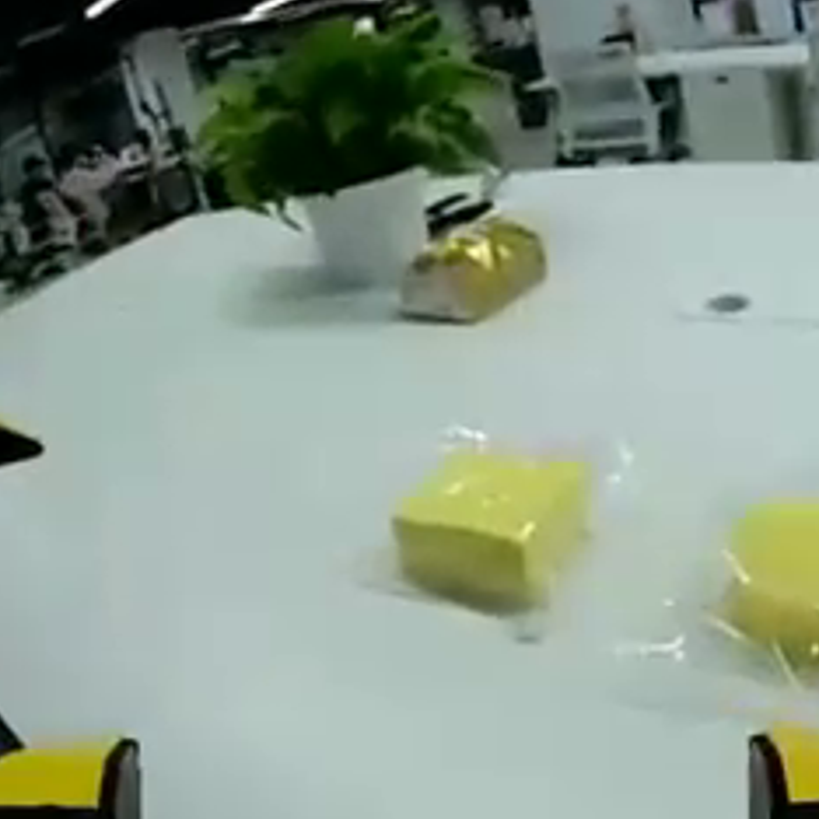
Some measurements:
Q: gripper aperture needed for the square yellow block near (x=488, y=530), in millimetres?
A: 97 millimetres.
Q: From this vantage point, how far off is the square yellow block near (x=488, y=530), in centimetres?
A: 35.9 centimetres.
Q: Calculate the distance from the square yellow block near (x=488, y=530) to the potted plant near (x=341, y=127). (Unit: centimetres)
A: 54.2 centimetres.
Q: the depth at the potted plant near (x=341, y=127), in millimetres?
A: 737 millimetres.
